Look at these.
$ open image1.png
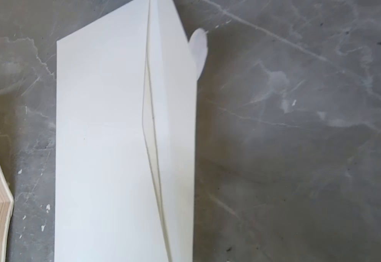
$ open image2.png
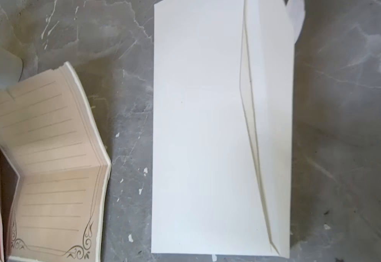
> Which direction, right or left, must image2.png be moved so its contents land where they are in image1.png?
left
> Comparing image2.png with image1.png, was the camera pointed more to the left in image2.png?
yes
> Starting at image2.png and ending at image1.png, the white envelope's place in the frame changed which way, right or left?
left
